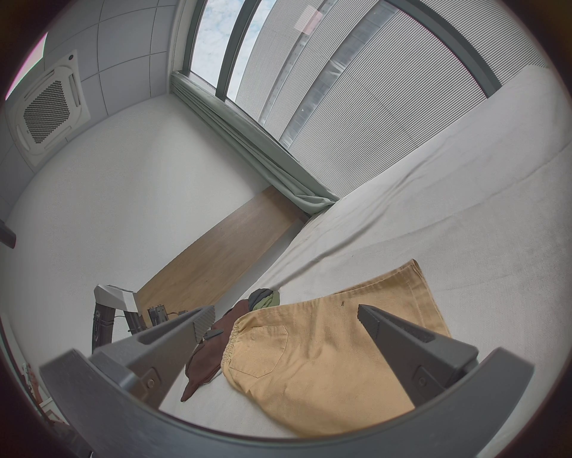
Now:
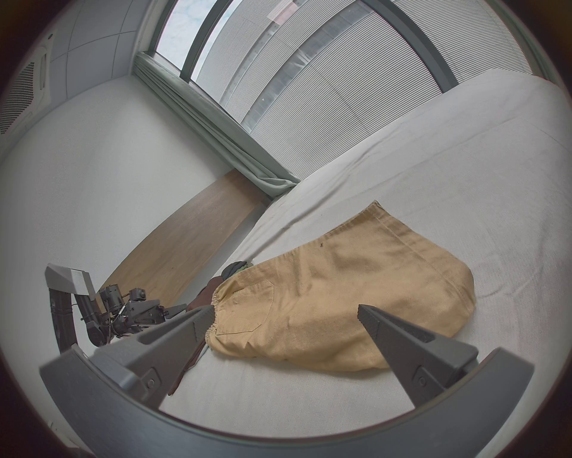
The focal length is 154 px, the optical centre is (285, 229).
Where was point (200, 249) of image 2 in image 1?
[235, 265]
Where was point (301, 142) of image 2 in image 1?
[340, 159]
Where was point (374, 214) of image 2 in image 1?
[407, 280]
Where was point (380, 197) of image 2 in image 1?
[420, 253]
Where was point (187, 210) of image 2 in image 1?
[224, 226]
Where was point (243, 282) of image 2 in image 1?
[262, 320]
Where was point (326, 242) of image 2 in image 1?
[348, 301]
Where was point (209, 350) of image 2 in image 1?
[222, 374]
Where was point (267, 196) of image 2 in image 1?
[305, 213]
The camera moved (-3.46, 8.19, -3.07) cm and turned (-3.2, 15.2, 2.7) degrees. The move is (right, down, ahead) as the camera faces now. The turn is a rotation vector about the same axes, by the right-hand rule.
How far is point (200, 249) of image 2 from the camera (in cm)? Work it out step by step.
Match in image 1: (235, 265)
Lens distortion: too large to triangulate
Estimated depth ≈ 92.7 cm
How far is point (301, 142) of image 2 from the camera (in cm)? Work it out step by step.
Match in image 1: (340, 159)
Lens distortion: too large to triangulate
Estimated depth ≈ 104.9 cm
